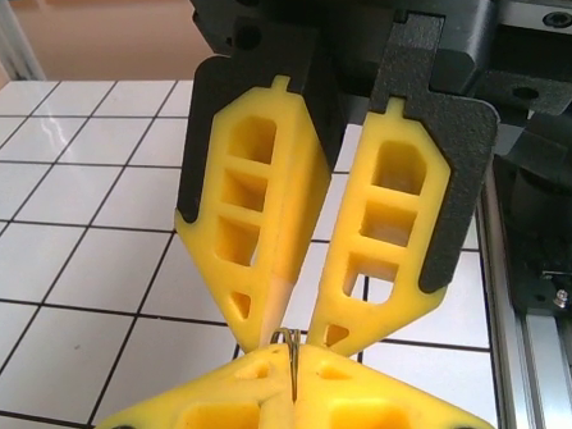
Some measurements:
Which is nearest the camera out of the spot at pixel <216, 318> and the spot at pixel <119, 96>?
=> the spot at pixel <216, 318>
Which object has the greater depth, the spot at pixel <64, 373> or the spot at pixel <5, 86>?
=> the spot at pixel <5, 86>
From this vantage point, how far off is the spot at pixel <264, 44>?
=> approximately 11.3 centimeters
